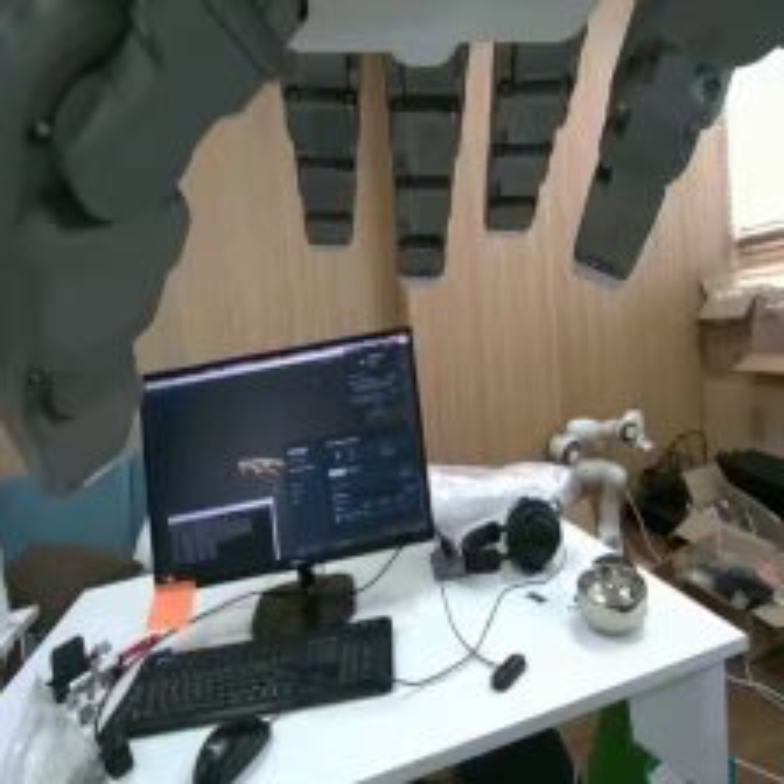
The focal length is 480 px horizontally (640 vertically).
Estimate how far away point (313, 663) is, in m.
0.776
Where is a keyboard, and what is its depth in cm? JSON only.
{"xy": [264, 673], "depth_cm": 77.1}
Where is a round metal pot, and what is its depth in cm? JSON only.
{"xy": [610, 596], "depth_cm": 77.3}
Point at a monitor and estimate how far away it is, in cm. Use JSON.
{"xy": [292, 460], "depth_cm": 93.3}
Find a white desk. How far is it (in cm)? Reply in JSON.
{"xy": [523, 649], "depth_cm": 76.6}
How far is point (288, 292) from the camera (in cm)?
253.9
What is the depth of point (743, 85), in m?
2.835
